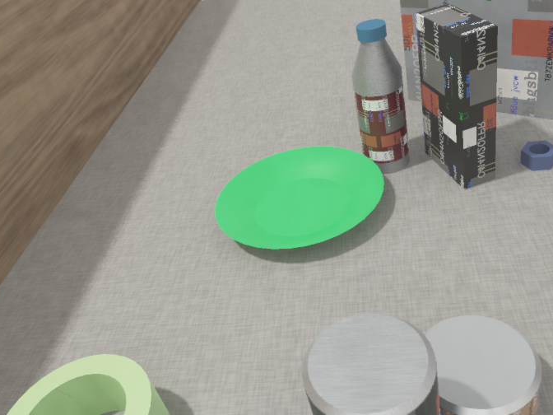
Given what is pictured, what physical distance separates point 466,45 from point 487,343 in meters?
0.263

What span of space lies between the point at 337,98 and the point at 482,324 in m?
0.491

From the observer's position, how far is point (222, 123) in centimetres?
82.5

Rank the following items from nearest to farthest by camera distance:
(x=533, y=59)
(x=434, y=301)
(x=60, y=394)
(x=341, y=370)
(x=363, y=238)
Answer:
(x=341, y=370), (x=60, y=394), (x=434, y=301), (x=363, y=238), (x=533, y=59)

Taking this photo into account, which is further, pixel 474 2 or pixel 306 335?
pixel 474 2

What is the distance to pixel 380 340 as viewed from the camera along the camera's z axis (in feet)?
1.005

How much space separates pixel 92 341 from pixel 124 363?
111 millimetres

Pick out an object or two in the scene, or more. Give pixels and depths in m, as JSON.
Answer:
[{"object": "plate", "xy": [299, 197], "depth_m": 0.623}, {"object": "nut", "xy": [539, 156], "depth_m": 0.563}, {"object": "box", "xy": [458, 91], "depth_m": 0.513}, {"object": "bottle", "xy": [380, 99], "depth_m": 0.572}]

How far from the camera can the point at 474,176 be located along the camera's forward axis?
56.6 centimetres

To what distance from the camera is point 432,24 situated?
0.521 metres

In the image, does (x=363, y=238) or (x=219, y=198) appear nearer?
(x=363, y=238)

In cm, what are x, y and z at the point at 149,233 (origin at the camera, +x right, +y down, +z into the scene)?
(-14.5, 3.0, 63.8)

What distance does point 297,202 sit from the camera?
0.616 metres

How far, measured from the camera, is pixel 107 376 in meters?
0.418

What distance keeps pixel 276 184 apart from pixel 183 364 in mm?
253

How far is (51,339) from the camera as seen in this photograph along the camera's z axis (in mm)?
532

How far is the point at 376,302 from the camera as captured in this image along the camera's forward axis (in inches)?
18.74

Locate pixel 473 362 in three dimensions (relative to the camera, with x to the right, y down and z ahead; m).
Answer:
(0.134, 0.105, 0.366)
